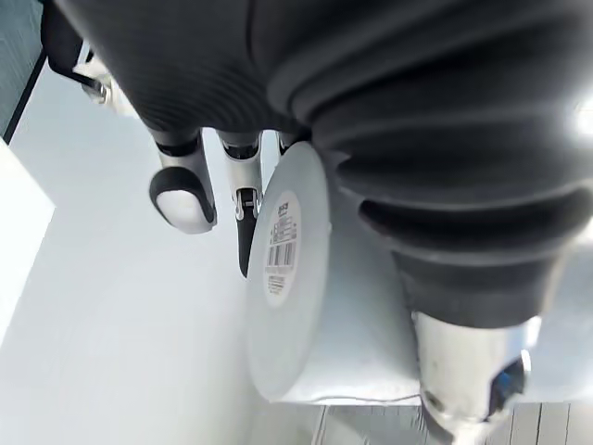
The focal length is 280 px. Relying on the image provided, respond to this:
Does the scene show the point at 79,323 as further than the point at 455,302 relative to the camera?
Yes

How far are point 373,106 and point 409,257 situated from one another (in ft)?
0.10

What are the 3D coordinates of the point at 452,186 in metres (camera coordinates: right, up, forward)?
(0.026, 0.007, 0.049)

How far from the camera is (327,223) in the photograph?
0.240 feet

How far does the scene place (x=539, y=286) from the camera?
0.06m

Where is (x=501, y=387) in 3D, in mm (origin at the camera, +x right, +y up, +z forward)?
(48, -39, 68)

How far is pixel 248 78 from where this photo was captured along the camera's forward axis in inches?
2.47

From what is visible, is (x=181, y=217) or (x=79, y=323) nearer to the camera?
(x=181, y=217)

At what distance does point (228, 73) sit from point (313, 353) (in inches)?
2.77

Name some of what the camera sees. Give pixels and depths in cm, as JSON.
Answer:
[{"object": "small label", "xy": [283, 243], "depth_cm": 9.5}]

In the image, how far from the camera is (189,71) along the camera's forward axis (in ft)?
0.21

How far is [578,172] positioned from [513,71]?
0.02m

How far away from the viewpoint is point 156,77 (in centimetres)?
6.7

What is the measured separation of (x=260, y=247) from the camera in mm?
113

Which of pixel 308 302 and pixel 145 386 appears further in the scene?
pixel 145 386

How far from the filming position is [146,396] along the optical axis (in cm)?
118.5

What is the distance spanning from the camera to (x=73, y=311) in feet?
3.74

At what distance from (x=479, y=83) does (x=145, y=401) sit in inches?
60.11
